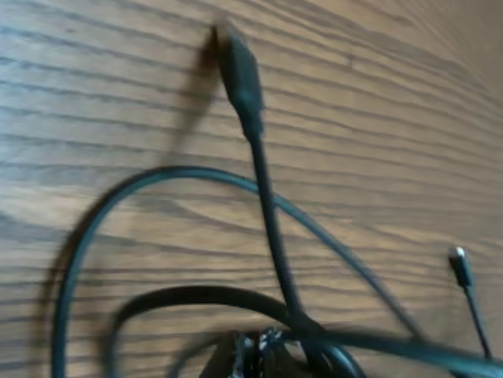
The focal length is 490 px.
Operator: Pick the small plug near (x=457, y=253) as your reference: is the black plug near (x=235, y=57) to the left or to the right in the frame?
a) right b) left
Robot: b) left
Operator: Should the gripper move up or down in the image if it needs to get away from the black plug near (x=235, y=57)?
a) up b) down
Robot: b) down
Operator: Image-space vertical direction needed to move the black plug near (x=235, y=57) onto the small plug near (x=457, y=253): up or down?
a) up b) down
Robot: b) down
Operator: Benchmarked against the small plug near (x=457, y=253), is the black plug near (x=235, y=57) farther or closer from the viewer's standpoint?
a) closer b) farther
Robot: a) closer
